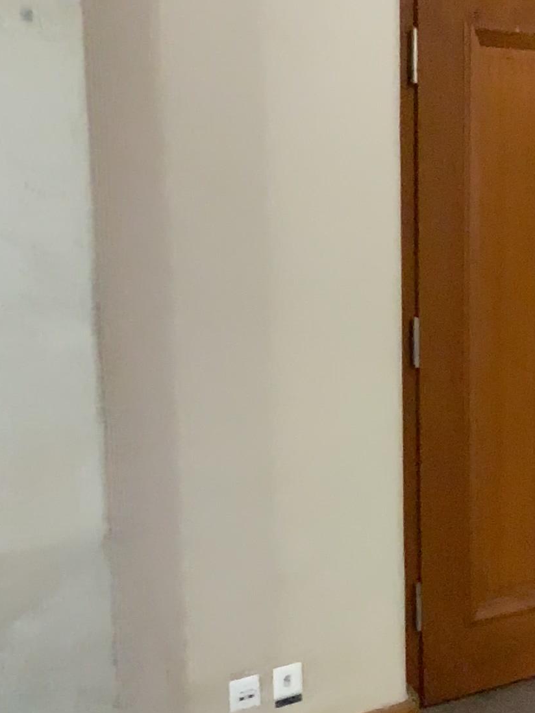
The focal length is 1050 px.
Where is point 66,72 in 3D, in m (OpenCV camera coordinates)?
(-0.44, -0.62, 2.34)

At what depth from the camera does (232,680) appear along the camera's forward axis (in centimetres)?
275

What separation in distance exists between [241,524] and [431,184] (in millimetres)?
1267

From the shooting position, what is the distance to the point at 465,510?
135 inches

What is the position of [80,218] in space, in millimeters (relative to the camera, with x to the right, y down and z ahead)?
(-426, -316, 2429)

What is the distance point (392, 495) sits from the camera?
292 cm

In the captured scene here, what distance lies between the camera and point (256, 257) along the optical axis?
268cm

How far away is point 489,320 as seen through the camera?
342 centimetres

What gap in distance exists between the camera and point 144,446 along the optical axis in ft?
8.49

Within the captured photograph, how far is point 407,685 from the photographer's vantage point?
9.92ft

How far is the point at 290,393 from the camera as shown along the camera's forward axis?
9.04 ft

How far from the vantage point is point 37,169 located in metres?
2.29

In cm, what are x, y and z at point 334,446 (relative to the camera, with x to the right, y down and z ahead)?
(18, 25, 282)

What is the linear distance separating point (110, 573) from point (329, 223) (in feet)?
3.45
